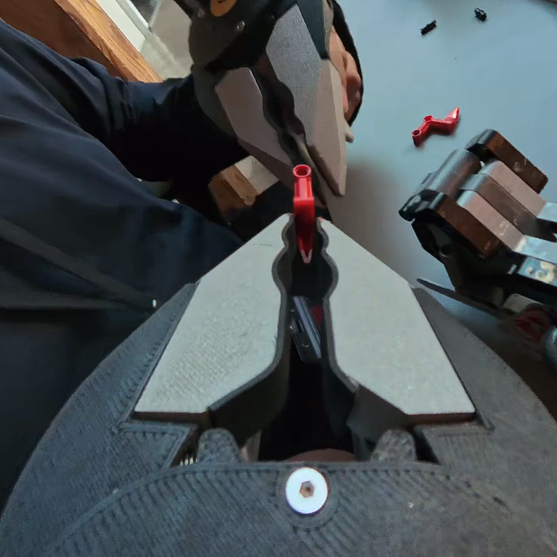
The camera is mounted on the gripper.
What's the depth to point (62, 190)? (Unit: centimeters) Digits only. 24.5
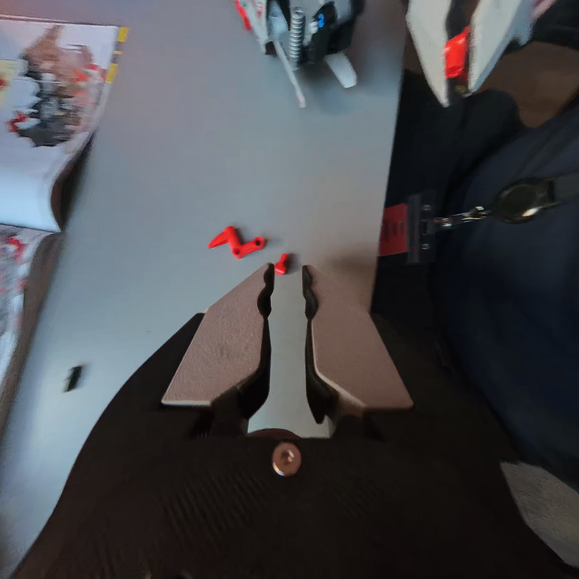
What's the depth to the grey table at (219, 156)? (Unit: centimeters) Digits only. 19.2
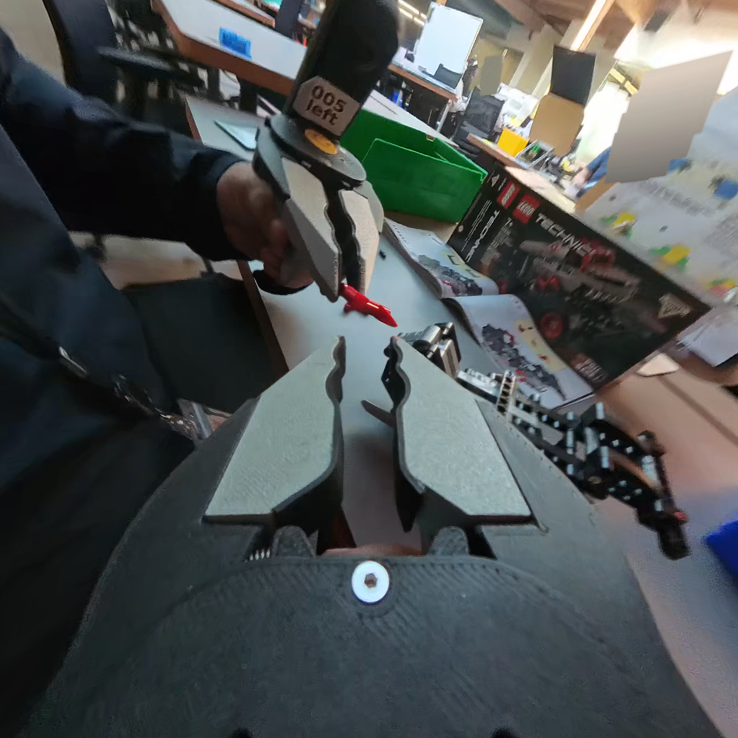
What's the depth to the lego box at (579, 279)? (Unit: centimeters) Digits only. 39.1
